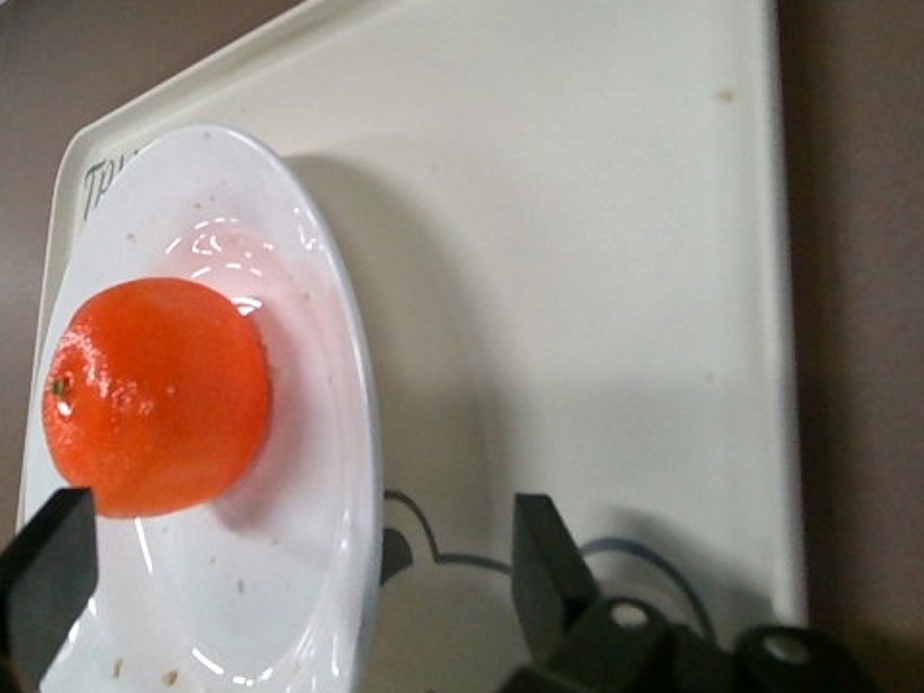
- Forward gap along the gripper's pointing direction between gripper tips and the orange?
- Around 0.048 m to go.
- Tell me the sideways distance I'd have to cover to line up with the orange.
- Just about 0.045 m to the left.
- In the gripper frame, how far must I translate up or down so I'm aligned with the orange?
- Move 0.010 m up.
